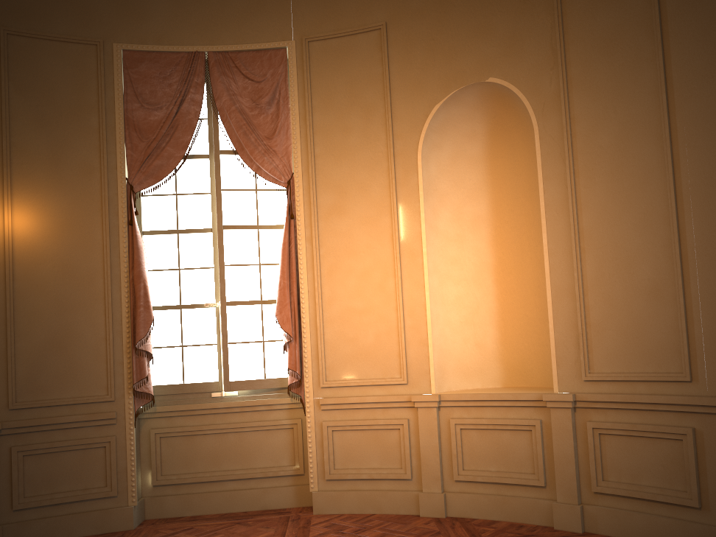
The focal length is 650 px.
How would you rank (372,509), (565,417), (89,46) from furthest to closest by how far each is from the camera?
(89,46) → (372,509) → (565,417)

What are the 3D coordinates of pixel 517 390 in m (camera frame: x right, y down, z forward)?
(1.17, 0.89, 4.70)

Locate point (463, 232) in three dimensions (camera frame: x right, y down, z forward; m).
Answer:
(0.84, -0.28, 5.14)

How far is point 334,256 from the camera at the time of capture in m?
5.17

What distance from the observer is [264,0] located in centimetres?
550

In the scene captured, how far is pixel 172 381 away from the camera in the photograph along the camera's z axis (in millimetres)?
5342

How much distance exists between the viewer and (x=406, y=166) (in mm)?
5039

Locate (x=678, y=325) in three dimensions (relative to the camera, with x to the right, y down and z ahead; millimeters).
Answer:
(1852, 326, 3671)

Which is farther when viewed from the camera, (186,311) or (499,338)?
(186,311)

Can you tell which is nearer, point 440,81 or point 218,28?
point 440,81

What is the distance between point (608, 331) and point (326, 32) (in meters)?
3.22

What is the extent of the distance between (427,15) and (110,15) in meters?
2.51

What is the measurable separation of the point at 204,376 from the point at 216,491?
93cm

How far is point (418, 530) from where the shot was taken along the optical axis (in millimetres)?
4361

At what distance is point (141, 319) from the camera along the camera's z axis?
4991mm

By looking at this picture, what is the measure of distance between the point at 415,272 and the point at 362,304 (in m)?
0.49

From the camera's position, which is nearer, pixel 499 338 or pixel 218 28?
pixel 499 338

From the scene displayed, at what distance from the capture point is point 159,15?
5462 mm

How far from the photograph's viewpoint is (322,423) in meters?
5.06

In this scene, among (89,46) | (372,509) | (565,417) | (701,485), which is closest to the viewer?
(701,485)

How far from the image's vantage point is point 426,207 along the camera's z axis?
4.99m

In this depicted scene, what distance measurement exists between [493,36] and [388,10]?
938mm

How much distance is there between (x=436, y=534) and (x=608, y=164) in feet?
8.68
